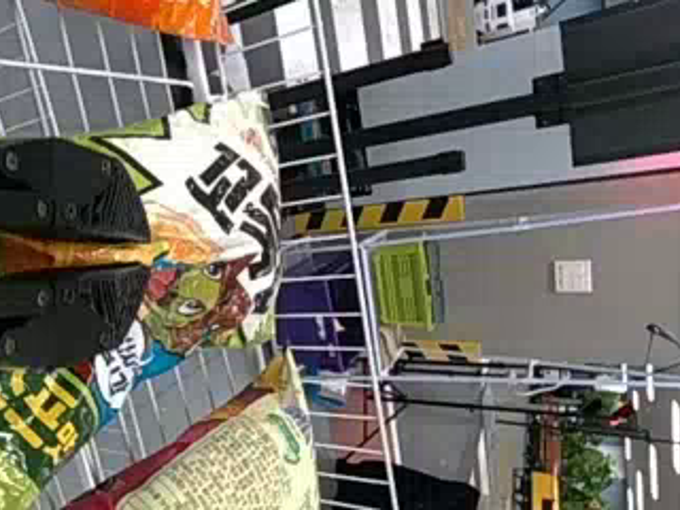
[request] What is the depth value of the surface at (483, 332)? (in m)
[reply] 1.97
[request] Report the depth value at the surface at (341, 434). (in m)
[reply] 2.47
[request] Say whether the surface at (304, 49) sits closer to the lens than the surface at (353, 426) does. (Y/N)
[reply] Y
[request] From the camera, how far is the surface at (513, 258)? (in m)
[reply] 1.86
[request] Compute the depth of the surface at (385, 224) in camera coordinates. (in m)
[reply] 2.01
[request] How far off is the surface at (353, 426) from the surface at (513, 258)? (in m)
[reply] 1.31
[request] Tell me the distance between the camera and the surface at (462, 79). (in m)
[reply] 1.78
